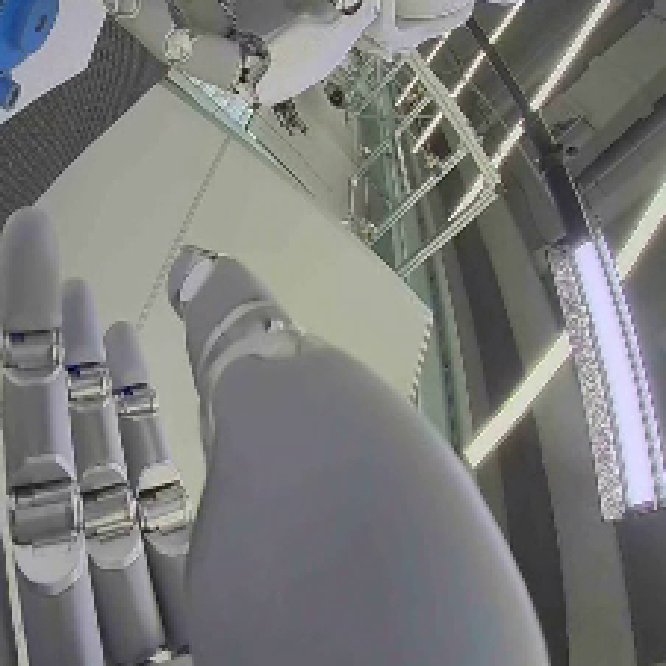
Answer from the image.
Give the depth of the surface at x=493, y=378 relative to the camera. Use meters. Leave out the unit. 2.454
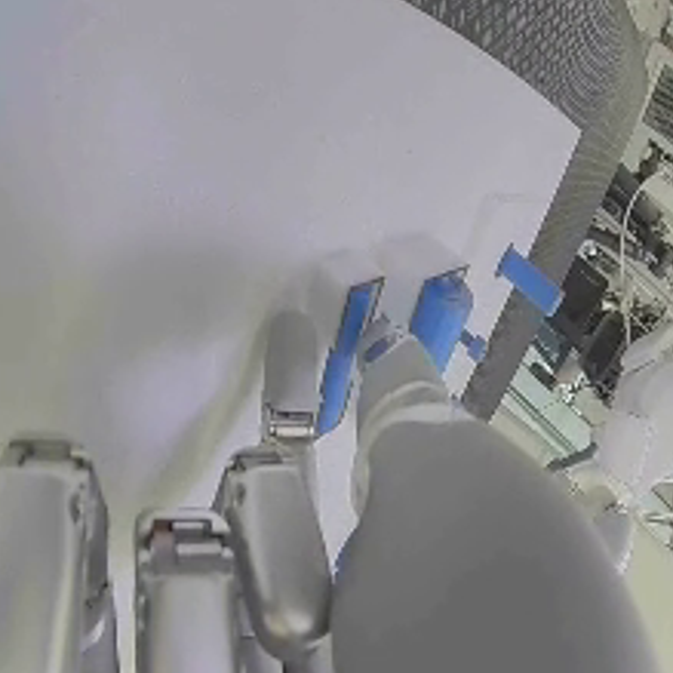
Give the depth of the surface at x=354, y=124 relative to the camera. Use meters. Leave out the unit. 0.114
